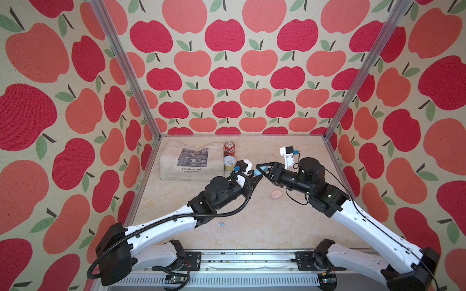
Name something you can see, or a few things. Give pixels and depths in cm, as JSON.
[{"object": "pink earbud charging case", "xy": [275, 194], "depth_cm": 92.8}, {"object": "red cola can", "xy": [229, 149], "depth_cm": 103.0}, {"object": "beige Monet tote bag", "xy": [179, 161], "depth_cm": 99.3}]
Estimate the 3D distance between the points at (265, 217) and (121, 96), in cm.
94.9
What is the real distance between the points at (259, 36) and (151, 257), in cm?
98.6
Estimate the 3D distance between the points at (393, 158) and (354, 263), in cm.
48.4
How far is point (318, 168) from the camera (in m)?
0.50
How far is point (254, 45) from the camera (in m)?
0.87
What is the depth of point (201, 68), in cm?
94.2
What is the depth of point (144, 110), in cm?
109.4
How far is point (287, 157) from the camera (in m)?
0.64
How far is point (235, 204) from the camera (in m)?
0.92
